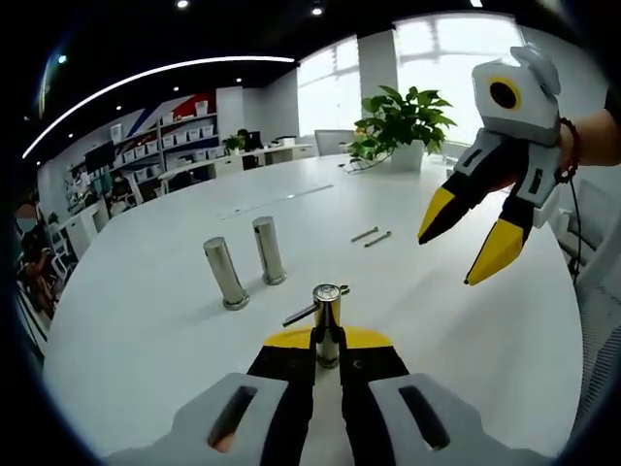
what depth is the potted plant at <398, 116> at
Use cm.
63.3
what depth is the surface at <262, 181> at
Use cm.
64.7
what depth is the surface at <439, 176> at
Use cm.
65.8
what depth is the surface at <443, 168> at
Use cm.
85.3
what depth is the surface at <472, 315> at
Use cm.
13.7
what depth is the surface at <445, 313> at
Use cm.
14.6
